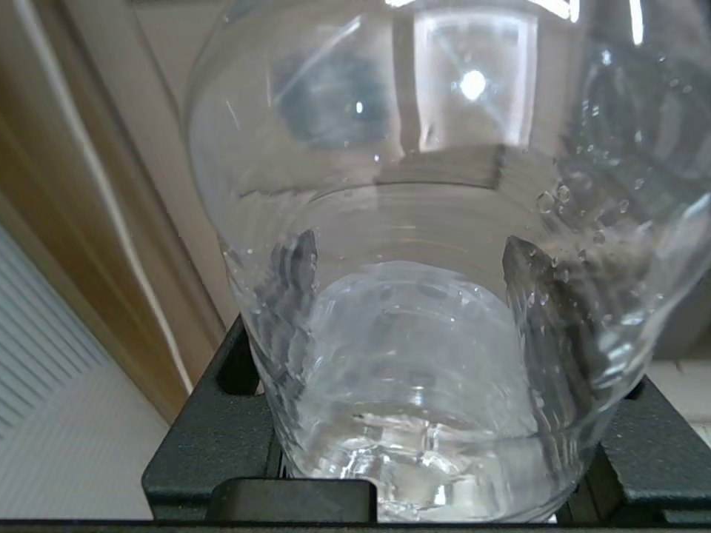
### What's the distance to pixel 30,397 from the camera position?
456 millimetres.

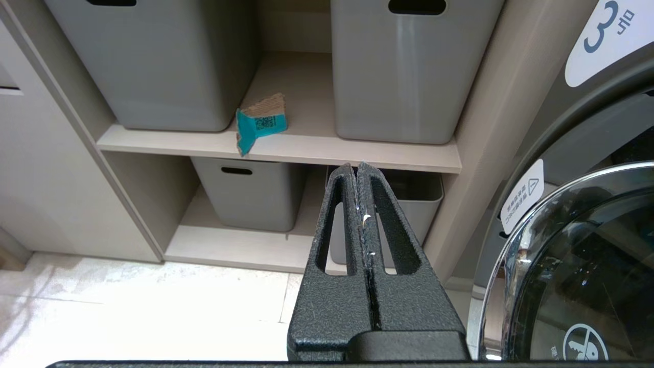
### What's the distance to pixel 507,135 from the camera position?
488 millimetres.

